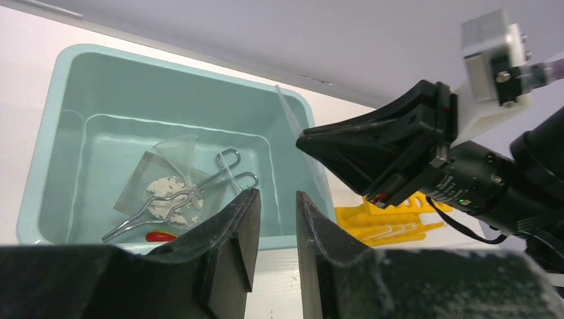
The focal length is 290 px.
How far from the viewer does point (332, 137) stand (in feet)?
0.825

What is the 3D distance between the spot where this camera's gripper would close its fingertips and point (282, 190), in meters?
0.284

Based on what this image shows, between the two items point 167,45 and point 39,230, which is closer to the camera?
point 39,230

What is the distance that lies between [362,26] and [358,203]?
1.157 ft

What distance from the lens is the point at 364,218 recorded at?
546 mm

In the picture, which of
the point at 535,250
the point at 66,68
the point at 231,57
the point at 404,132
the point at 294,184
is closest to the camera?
the point at 404,132

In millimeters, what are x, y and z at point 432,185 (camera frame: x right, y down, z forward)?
(114, 17, 224)

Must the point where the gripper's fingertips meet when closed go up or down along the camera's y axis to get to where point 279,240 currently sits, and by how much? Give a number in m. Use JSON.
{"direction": "down", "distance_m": 0.064}

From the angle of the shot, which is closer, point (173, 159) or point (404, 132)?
point (404, 132)

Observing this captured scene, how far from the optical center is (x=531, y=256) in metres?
0.227

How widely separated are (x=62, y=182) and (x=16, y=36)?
28.3cm

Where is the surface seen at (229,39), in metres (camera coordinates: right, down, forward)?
(-0.110, -0.240, 0.558)

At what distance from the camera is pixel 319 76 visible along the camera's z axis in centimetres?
68.6

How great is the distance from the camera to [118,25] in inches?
19.42

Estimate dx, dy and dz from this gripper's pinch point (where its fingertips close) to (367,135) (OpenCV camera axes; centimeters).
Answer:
(7.0, -3.9, 8.2)

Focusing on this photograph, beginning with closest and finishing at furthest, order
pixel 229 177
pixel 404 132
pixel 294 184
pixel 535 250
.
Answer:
pixel 404 132 < pixel 535 250 < pixel 294 184 < pixel 229 177

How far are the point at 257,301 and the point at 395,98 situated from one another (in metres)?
0.644

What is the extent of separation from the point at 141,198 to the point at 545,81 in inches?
16.15

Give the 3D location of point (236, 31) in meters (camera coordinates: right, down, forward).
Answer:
(-0.094, -0.249, 0.544)

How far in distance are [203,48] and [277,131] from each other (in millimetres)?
254

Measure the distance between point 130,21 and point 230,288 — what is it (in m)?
0.562

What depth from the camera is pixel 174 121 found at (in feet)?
1.332

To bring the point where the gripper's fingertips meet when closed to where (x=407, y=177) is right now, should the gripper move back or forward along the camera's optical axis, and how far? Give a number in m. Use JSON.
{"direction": "forward", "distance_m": 0.076}

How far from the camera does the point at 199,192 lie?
1.368 feet

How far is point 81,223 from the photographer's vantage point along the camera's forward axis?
0.334 meters

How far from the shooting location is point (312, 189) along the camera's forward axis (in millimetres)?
371
